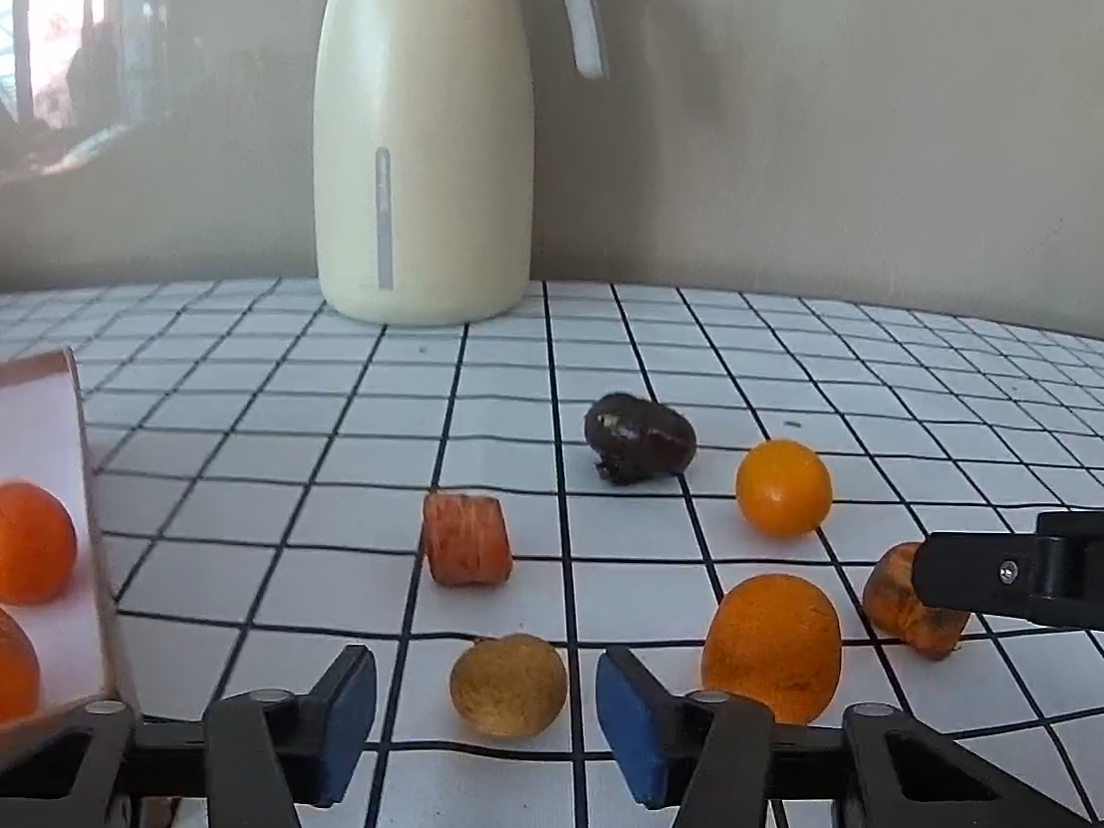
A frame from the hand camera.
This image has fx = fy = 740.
Before I do anything, I need to know how wide the small round brown fruit near 511,684 is. Give it in m. Return JSON.

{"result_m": 0.028}

What distance separates the small round brown fruit near 511,684 from the camera (m)? Return JSON.

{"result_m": 0.165}

The cream thermos jug — depth (m)? Return JSON.

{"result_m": 0.353}

